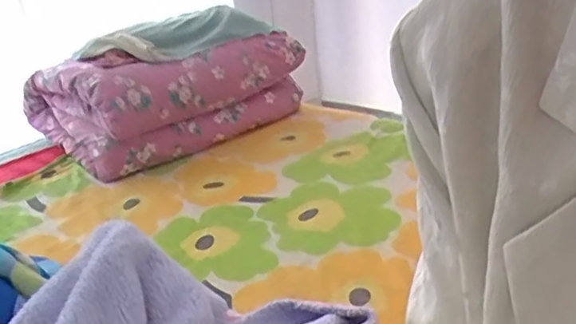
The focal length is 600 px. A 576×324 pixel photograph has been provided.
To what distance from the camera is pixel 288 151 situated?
1.56 metres

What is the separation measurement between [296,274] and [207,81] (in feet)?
2.31

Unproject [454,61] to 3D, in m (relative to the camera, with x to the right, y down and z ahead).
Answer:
(0.065, -0.040, 0.233)

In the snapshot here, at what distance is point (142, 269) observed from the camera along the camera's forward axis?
69.0 centimetres

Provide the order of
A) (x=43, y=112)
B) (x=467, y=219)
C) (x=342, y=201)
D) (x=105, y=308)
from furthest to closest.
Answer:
(x=43, y=112), (x=342, y=201), (x=105, y=308), (x=467, y=219)

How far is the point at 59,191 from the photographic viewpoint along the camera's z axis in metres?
1.47

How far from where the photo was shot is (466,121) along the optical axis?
22.9 centimetres

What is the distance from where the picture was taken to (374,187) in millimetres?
1318

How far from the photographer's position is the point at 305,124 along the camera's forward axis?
67.39 inches

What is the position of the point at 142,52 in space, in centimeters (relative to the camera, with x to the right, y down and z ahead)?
(-36.8, -27.7, 150.6)

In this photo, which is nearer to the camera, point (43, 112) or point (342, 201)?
point (342, 201)

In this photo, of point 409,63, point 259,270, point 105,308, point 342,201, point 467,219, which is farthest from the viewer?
point 342,201

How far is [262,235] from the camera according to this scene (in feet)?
3.85

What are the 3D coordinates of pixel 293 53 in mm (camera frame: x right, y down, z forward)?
(17, -314, 1721)

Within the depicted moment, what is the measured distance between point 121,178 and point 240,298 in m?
0.61

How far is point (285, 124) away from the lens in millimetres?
1703

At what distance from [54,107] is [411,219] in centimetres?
99.1

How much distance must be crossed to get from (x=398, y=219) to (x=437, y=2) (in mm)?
962

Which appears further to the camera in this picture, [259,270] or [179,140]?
[179,140]

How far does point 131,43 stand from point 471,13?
1.37 meters

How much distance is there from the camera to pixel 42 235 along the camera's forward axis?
126.4 cm

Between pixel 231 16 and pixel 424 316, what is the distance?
1.51 metres

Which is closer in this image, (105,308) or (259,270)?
(105,308)
